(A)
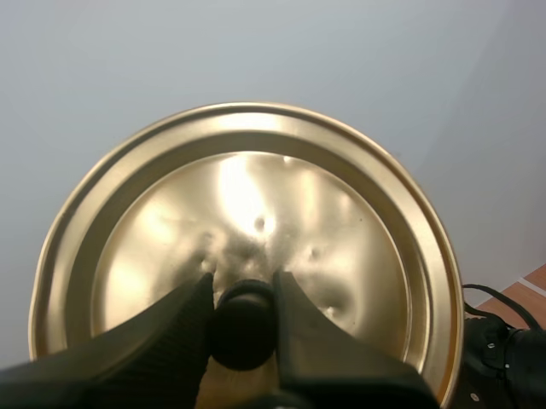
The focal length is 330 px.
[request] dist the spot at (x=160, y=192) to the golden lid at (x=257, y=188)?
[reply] 4.2 cm
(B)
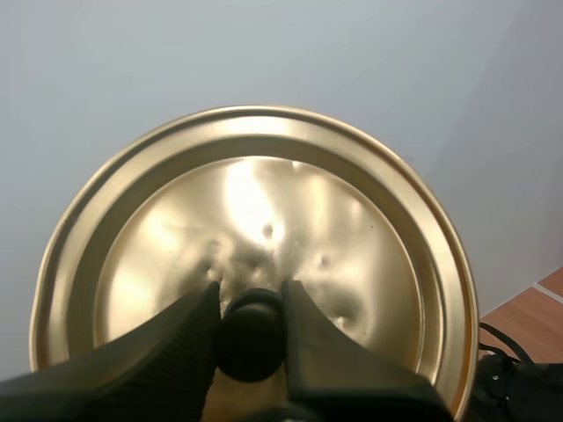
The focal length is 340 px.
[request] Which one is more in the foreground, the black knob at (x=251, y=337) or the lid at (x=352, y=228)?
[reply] The black knob
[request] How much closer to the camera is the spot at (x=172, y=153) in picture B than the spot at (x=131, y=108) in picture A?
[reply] 23.5 cm
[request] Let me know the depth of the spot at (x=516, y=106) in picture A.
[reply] 51.8 cm
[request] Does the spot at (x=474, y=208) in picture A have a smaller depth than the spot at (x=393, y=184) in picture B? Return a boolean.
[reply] False
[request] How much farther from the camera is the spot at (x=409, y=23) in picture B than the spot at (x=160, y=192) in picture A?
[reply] 27.7 cm
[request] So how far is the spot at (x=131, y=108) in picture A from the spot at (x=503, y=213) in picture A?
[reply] 61.9 cm
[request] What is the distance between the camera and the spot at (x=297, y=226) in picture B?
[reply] 14.2 cm
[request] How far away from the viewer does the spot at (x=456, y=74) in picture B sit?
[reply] 46.4 cm
